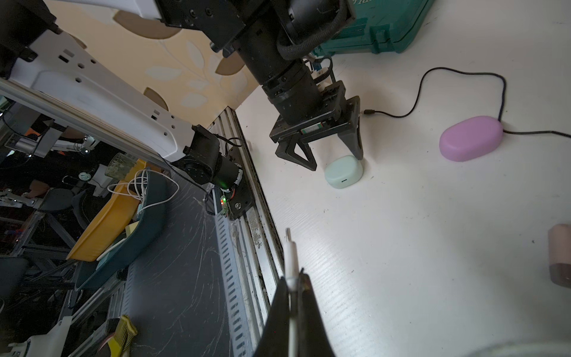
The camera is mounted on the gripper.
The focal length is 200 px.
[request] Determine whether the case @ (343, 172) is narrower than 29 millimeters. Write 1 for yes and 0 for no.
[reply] 0
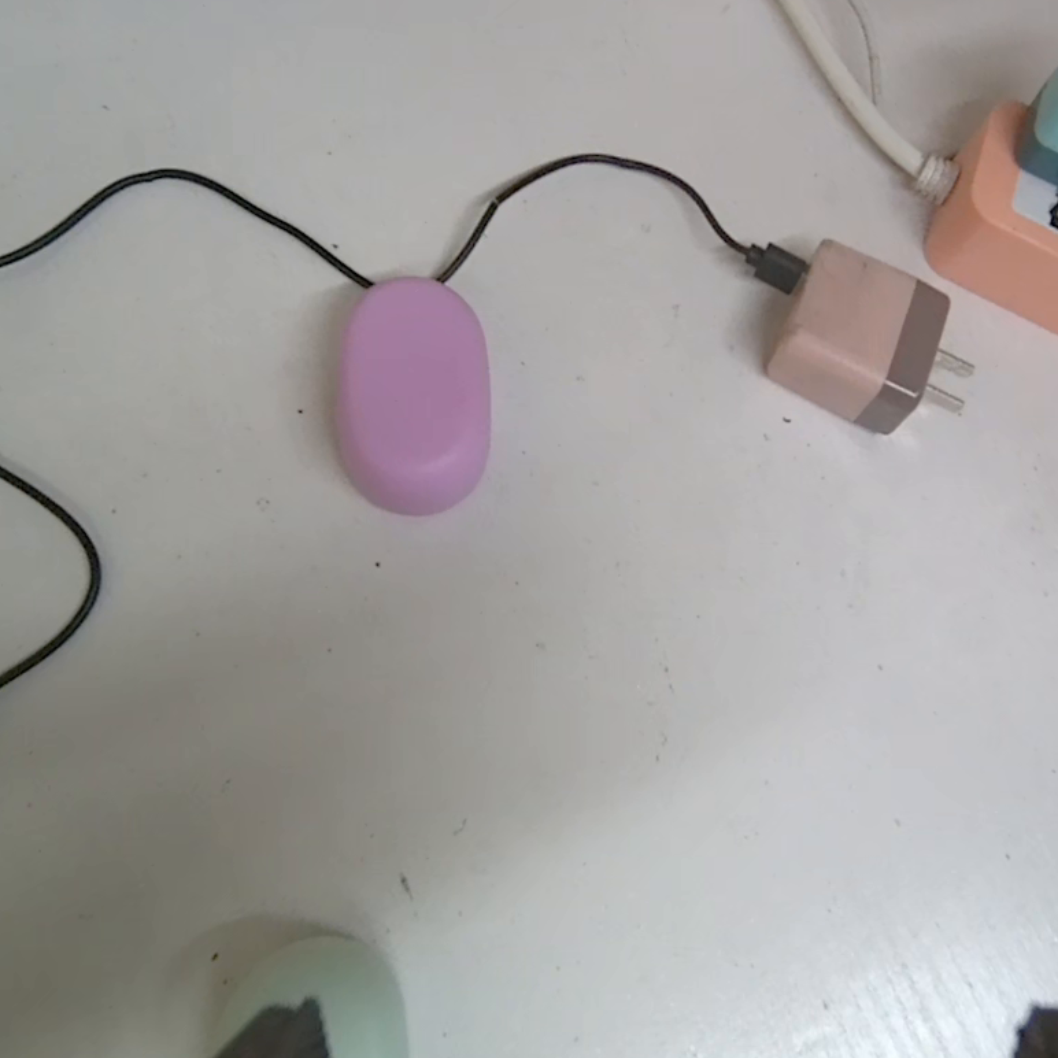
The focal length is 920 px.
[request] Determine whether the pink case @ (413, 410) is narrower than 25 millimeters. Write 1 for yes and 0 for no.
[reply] 0
